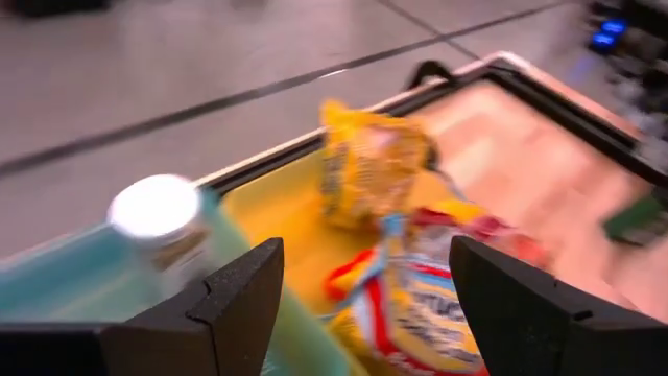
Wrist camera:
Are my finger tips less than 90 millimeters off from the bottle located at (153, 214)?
no
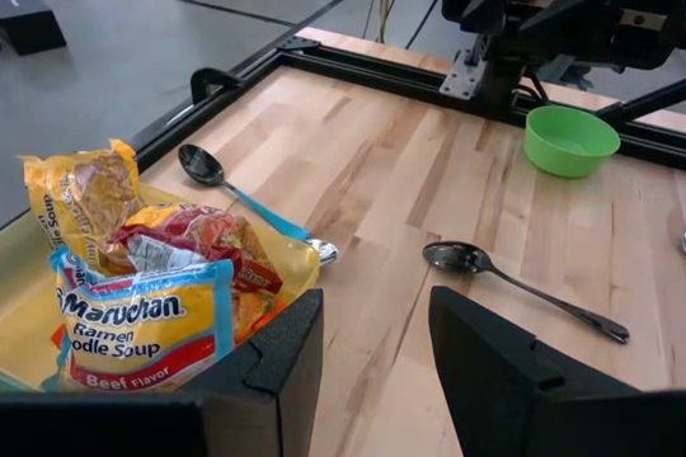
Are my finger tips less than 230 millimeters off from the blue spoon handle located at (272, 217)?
no
